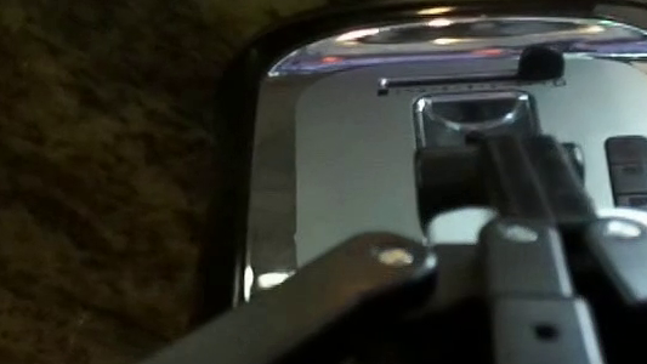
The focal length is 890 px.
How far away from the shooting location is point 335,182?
0.239 m

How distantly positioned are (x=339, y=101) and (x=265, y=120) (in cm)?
2.3

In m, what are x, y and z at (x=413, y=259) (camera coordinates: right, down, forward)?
(0.012, 0.010, 0.122)

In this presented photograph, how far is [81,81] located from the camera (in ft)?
1.129

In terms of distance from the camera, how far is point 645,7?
0.280 meters

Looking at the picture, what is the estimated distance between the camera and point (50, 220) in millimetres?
384

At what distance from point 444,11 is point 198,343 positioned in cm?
19.8

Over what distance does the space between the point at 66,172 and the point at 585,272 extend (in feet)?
0.931

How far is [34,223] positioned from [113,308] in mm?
54

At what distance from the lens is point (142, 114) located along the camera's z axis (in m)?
0.350

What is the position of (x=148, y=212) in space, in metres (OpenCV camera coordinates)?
(-0.073, 0.012, 0.379)

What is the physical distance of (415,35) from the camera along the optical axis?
0.276 m

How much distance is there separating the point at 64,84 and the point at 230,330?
0.260 m

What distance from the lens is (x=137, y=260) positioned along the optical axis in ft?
1.294

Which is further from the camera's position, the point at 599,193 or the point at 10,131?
the point at 10,131

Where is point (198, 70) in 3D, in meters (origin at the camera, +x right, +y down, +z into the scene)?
(-0.047, -0.042, 0.337)

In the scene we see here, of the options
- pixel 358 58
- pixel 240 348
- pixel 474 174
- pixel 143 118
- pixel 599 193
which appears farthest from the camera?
pixel 143 118

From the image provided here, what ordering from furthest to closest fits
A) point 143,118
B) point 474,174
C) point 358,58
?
point 143,118 > point 358,58 > point 474,174

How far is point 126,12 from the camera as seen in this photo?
325 millimetres

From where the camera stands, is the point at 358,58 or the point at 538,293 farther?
the point at 358,58

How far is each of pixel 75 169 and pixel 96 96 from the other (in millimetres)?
37

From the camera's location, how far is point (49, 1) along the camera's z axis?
32.5 centimetres

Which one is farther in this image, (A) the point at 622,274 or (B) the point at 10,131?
(B) the point at 10,131
